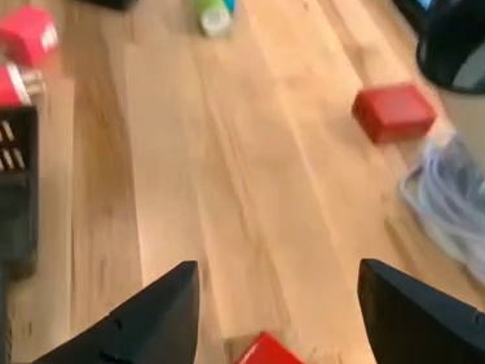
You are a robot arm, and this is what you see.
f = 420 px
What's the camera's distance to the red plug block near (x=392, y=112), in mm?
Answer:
347 millimeters, roughly.
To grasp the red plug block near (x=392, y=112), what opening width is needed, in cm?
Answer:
Approximately 6.4 centimeters.
